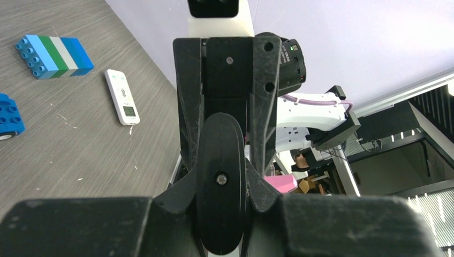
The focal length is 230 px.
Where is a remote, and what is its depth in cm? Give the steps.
Location: (115, 77)
Edge pixels: (113, 70), (131, 125)
Apparent size = √((131 - 113)² + (125 - 70)²) = 58 px
Real size ≈ 13.5 cm
Distance = focal length · real size / apparent size = 230 · 13.5 / 58 = 53.5 cm
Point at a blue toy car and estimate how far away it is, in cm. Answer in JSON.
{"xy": [12, 123], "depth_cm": 30.9}
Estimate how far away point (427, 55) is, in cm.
70.8
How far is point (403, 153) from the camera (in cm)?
467.5
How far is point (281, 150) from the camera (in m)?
0.538
